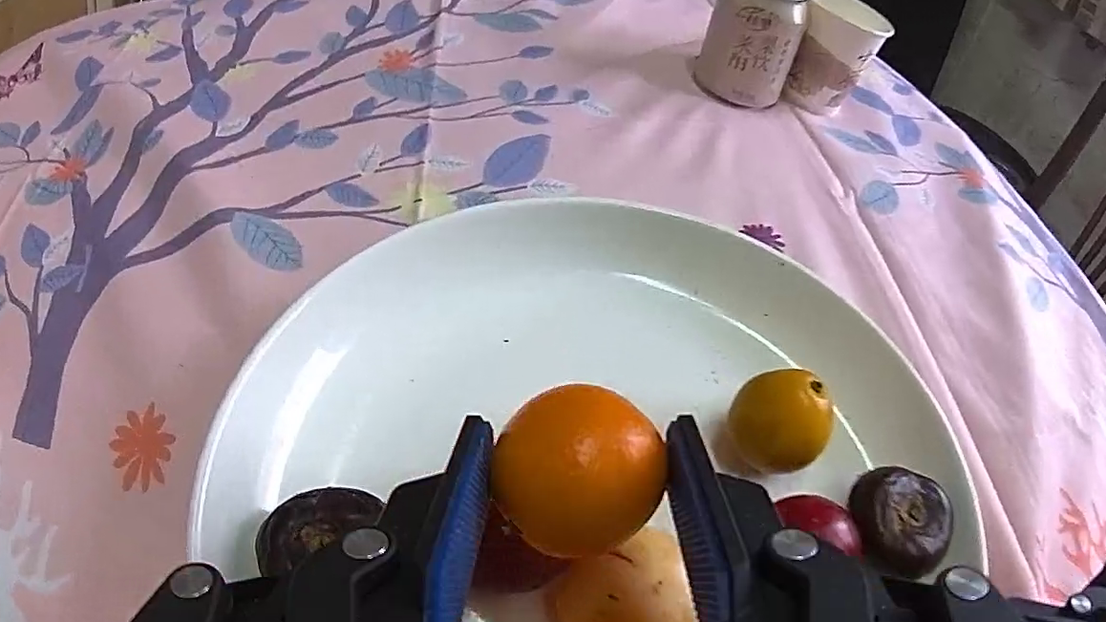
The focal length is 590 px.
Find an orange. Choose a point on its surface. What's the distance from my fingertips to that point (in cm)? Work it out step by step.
Where the fingertips would meet: at (576, 442), depth ≈ 13.1 cm
Orange: at (577, 468), depth ≈ 10.5 cm
Forward = object depth - fingertip depth = 10.5 - 13.1 = -2.6 cm
Right of the fingertips ≈ 0.0 cm
Down from the fingertips ≈ -0.2 cm
Total distance = sqrt(forward^2 + right^2 + down^2) = sqrt((-2.6)^2 + 0.0^2 + (-0.2)^2) = 2.6 cm
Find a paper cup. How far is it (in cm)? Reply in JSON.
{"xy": [848, 32], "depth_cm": 34.7}
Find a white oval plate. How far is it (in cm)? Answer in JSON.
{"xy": [481, 309], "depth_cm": 21.8}
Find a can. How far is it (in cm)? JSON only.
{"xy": [757, 19], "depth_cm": 34.1}
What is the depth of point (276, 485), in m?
0.152
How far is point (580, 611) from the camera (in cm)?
13.7
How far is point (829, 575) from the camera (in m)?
0.069
